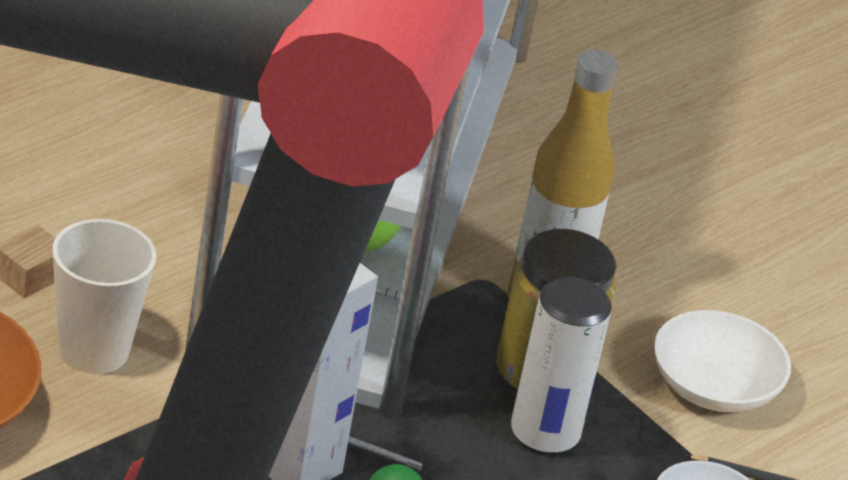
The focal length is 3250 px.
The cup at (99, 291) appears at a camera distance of 2.35 m.
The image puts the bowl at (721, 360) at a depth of 2.52 m.
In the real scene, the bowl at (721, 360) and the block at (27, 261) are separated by 0.54 m, point to point.
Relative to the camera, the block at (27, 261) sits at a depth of 2.46 m.
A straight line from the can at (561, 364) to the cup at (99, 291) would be 0.34 m long.
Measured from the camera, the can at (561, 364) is 2.36 m away.
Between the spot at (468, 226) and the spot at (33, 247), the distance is 0.36 m.
